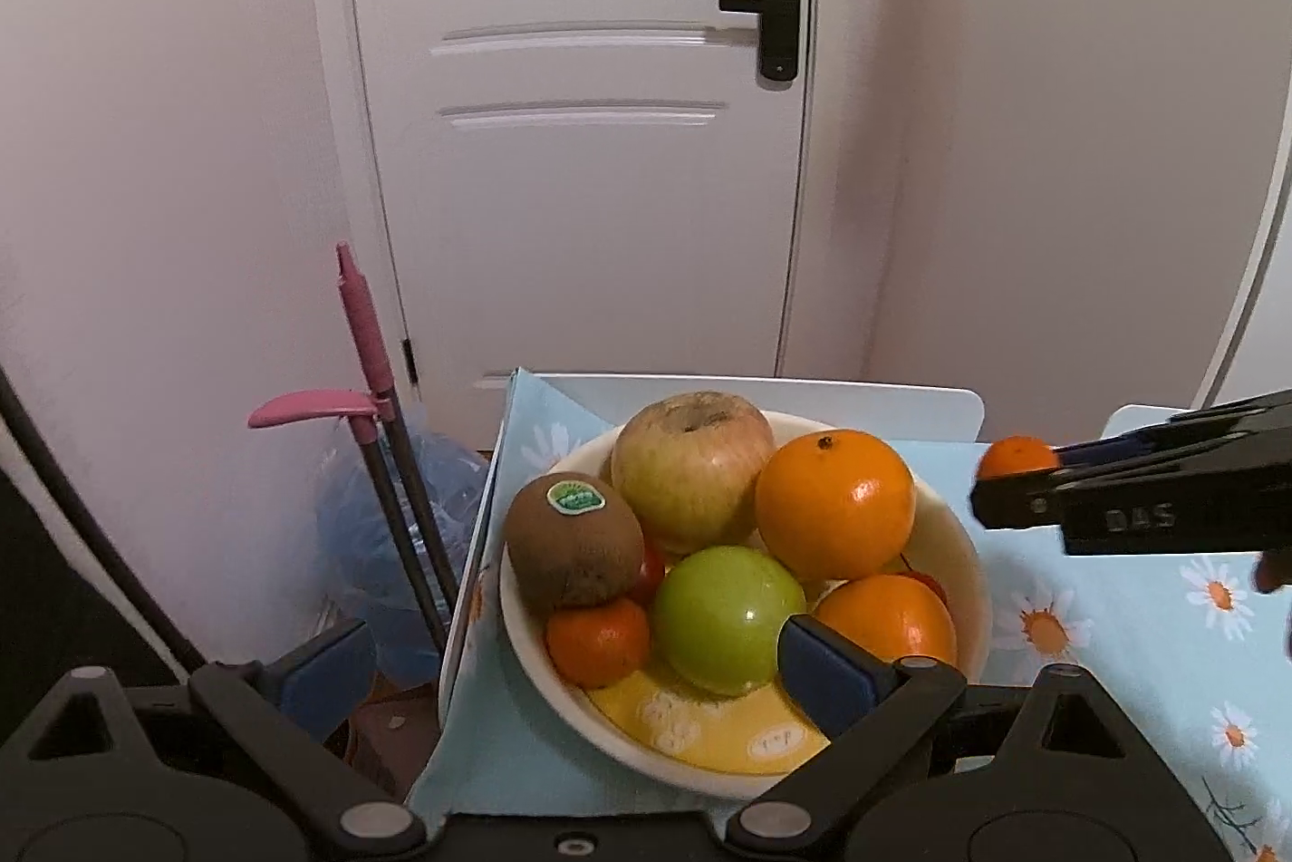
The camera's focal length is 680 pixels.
Which side of the black lever handle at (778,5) is the brown kiwi on in the image, left or right?
A) left
B) right
A) left
In the robot's view, is the brown kiwi wider than 3.1 cm?
A) No
B) Yes
B) Yes
Direction in the image for moving the black lever handle to the brown kiwi? Choose up or down.
A) down
B) up
A) down
